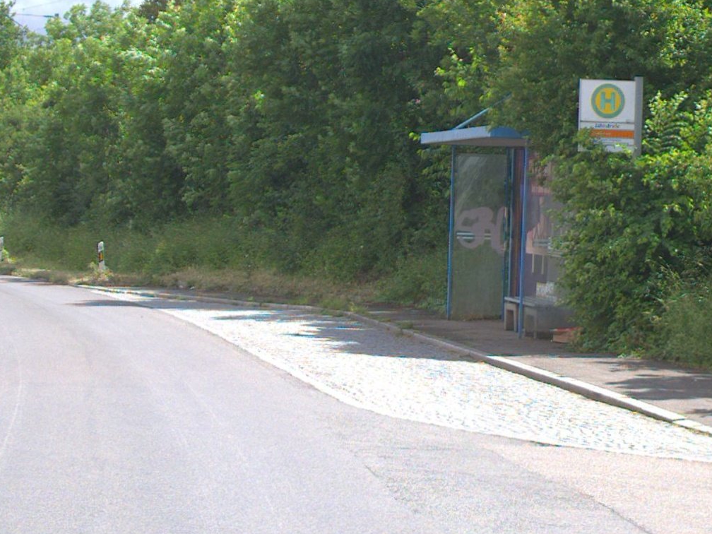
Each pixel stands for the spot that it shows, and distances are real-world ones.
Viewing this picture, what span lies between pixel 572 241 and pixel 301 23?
18.8m

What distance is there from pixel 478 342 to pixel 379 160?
15563 millimetres

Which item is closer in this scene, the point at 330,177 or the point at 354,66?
the point at 354,66

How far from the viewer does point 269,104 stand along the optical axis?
57402 mm

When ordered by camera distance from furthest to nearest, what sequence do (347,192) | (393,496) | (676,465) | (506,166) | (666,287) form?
(347,192) > (506,166) > (666,287) > (676,465) > (393,496)

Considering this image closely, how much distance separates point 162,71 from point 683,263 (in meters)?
36.5

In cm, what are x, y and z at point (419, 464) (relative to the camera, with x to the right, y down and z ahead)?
(43, 132, 1632)

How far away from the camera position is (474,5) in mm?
40407

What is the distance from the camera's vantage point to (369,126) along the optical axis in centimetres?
4677

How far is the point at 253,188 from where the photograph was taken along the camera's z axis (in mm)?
58822

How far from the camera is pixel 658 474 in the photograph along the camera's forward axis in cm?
1675

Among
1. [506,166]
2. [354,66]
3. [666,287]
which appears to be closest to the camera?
[666,287]

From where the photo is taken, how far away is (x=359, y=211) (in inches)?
2045

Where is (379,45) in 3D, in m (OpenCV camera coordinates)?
(0.46, -4.21, 46.36)

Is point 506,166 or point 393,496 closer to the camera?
point 393,496

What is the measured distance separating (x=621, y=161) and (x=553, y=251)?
5.72 m

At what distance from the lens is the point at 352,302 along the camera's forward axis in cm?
4186

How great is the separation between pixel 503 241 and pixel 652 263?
25.2 ft

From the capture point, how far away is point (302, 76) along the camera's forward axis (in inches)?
1938

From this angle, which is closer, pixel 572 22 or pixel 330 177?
pixel 572 22

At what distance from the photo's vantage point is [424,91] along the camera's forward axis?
46676mm

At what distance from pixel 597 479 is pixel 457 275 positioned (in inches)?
1061

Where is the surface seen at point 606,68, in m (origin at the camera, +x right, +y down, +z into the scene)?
(3.22, -2.55, 31.13)
